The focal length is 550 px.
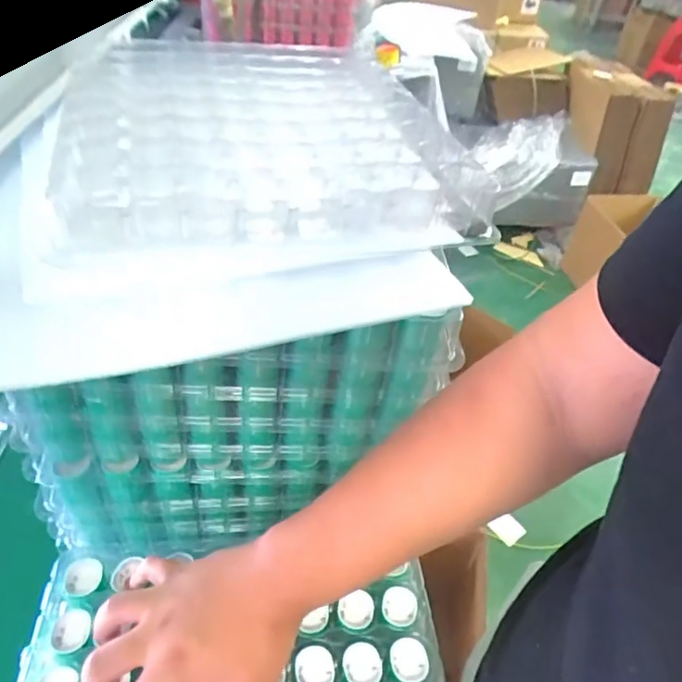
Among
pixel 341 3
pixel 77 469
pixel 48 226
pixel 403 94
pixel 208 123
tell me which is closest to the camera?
pixel 48 226

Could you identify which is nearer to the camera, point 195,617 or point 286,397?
point 195,617

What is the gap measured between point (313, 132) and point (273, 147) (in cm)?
4.6

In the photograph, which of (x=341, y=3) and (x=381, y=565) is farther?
(x=341, y=3)

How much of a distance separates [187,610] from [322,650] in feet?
0.372

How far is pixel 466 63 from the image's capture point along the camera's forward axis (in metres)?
2.476

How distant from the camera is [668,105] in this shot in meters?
2.234

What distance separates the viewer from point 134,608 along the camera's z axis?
38.3 centimetres

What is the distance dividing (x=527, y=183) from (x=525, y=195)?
0.064 metres

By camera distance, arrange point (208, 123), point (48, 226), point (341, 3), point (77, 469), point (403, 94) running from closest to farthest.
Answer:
point (48, 226) → point (208, 123) → point (77, 469) → point (403, 94) → point (341, 3)

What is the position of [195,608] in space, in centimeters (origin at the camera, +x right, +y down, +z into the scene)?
(-9.8, 18.0, 36.8)

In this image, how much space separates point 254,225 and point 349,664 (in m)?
0.337

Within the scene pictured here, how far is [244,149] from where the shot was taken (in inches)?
15.91

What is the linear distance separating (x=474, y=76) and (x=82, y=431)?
2.613 m

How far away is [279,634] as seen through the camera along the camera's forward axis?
1.208ft

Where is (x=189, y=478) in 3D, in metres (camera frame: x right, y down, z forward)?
(-0.130, 0.118, 0.469)

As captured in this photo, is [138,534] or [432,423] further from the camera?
[138,534]

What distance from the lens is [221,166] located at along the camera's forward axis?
388mm

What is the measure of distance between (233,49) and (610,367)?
1.449 ft

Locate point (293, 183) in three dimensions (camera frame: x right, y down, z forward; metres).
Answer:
(-0.035, -0.117, 0.404)

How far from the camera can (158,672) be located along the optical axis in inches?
13.84

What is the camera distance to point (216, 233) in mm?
376

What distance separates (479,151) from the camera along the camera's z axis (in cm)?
221.1
